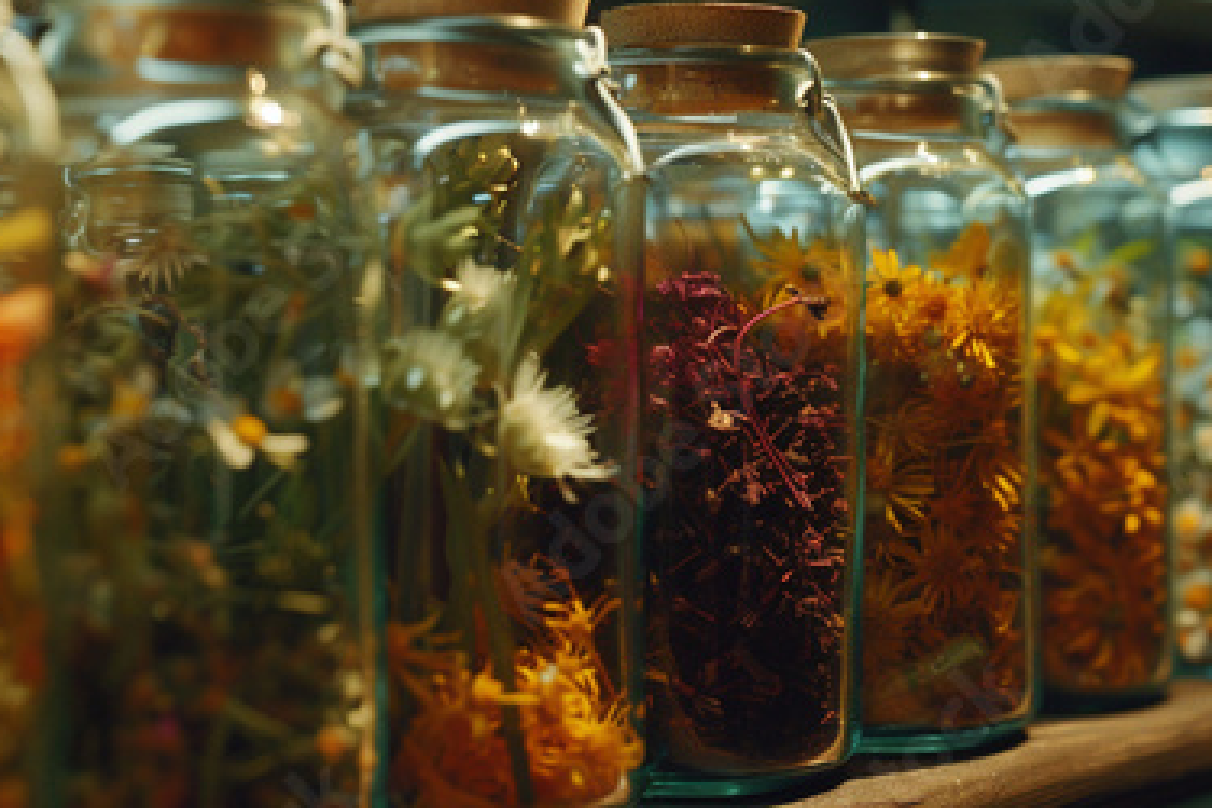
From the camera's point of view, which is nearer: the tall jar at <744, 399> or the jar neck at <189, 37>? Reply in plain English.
The nearer one is the jar neck.
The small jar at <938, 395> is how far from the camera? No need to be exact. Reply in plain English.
It's roughly 67 cm from the lens.
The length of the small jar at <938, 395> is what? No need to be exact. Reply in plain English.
It measures roughly 18 cm.
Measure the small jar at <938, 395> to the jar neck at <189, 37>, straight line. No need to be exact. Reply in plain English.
Around 24 cm, point to point.
